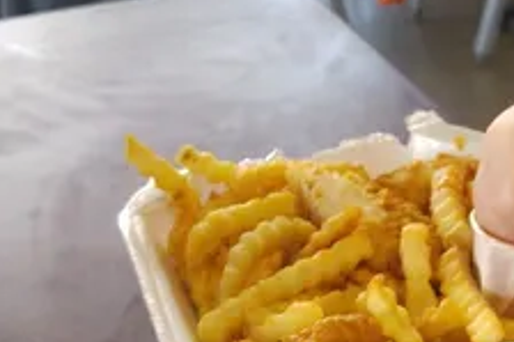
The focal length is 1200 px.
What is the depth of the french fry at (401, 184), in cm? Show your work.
Edges: (421, 162), (421, 213)
True size: about 2.8 cm
Size in the image = 213 - 162 = 51 px
Distance from the camera = focal length * true size / size in the image = 1200 * 2.8 / 51 = 65.9 cm
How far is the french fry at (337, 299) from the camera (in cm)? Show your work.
Edges: (315, 301), (360, 289)
True size: about 2.1 cm
Size in the image = sqrt((360 - 315)^2 + (301 - 289)^2) = 47 px
Distance from the camera = focal length * true size / size in the image = 1200 * 2.1 / 47 = 53.6 cm
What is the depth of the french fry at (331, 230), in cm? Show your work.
Edges: (301, 252), (360, 213)
True size: about 3.4 cm
Size in the image = sqrt((360 - 301)^2 + (252 - 213)^2) = 71 px
Distance from the camera = focal length * true size / size in the image = 1200 * 3.4 / 71 = 57.5 cm
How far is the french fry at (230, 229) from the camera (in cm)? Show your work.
Edges: (183, 258), (292, 193)
True size: about 6.2 cm
Size in the image = sqrt((292 - 183)^2 + (258 - 193)^2) = 127 px
Distance from the camera = focal length * true size / size in the image = 1200 * 6.2 / 127 = 58.6 cm
